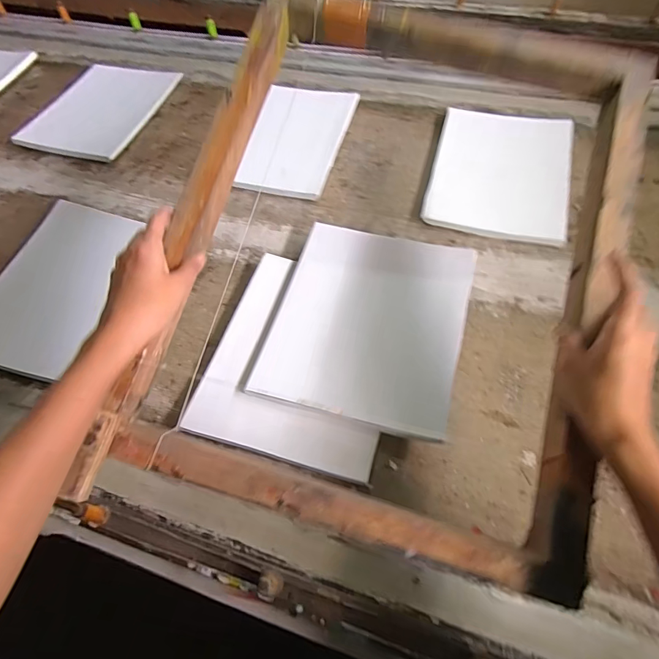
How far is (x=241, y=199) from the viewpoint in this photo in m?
0.678

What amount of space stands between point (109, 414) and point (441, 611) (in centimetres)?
34.5

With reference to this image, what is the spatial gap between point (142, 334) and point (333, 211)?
0.417m

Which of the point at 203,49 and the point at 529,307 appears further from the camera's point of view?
the point at 203,49

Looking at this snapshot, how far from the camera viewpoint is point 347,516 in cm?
32.1

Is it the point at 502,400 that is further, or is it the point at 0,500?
the point at 502,400

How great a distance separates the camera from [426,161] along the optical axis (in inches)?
27.24

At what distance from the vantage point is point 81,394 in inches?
11.26

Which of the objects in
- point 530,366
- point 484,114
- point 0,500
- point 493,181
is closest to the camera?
point 0,500

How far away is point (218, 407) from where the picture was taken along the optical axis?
474 millimetres

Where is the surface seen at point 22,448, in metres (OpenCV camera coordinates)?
(-0.198, 0.077, 0.267)

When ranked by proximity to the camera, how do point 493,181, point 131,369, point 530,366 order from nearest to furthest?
1. point 131,369
2. point 530,366
3. point 493,181

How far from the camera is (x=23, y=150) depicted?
0.774m

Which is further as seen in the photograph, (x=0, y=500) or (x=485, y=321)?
(x=485, y=321)

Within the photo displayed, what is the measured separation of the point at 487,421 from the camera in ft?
1.574

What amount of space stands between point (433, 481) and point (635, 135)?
391mm

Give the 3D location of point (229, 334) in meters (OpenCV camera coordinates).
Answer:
(-0.128, 0.006, 0.530)

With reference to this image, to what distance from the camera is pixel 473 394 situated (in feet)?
1.631

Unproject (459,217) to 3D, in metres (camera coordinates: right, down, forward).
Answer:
(0.194, -0.167, 0.620)

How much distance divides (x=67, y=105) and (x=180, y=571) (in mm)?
879

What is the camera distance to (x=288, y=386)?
0.495 metres

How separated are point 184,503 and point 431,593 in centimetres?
26.5

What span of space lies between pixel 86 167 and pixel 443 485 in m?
0.771
